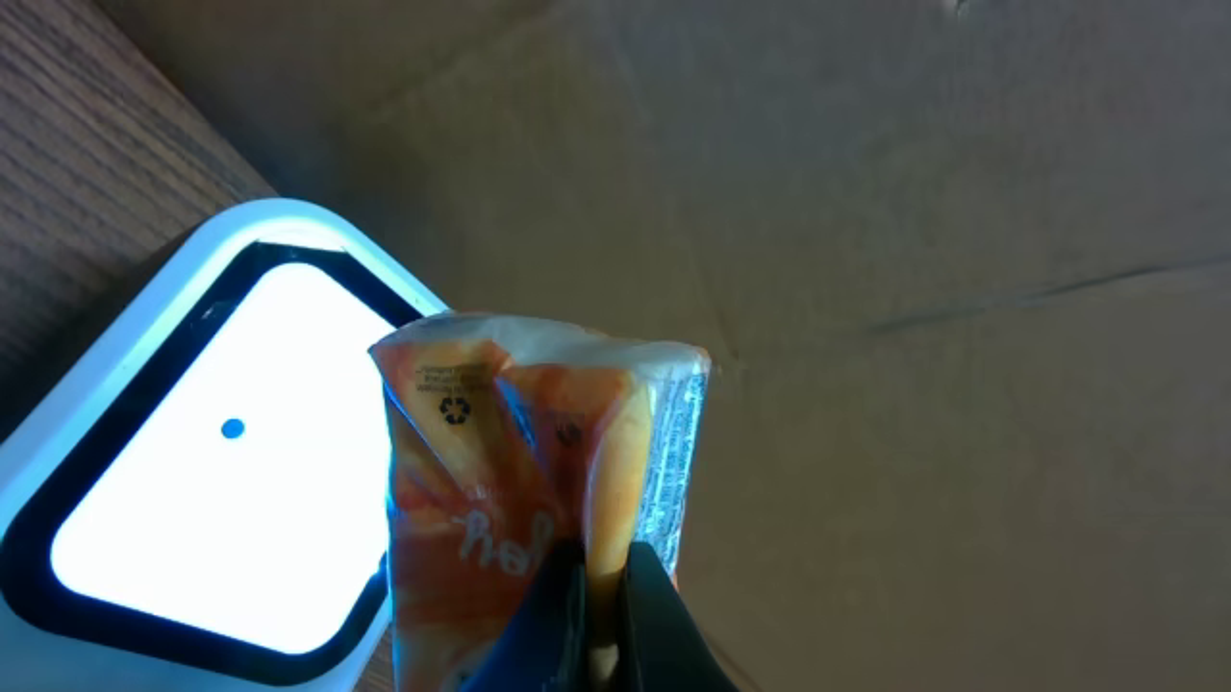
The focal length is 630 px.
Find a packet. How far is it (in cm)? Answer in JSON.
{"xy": [545, 412], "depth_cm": 9.0}
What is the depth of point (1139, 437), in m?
0.22
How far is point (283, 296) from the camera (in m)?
0.13
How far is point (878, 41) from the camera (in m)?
0.15
